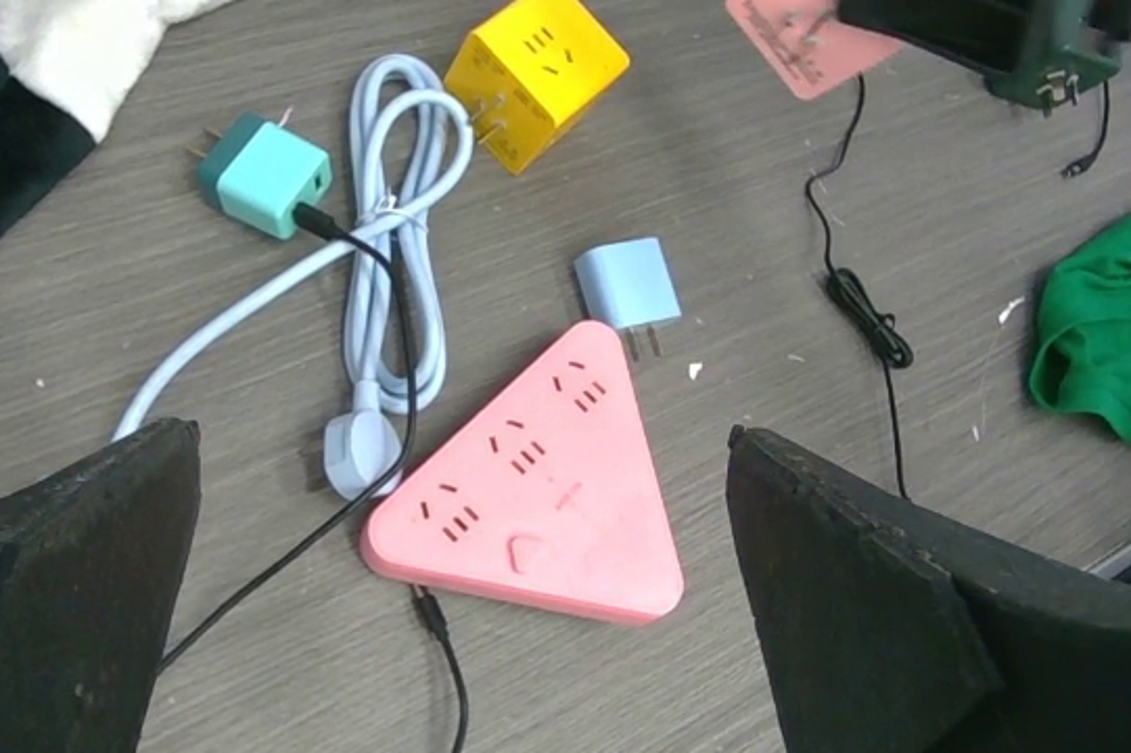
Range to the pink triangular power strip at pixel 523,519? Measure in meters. It's 0.377 m away.
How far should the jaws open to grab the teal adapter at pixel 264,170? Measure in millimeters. About 51 mm.
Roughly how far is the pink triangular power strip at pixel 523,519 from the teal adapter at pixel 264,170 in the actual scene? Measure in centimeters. Approximately 18.5 cm.
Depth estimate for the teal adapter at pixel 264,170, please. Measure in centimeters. Approximately 38.9 cm.
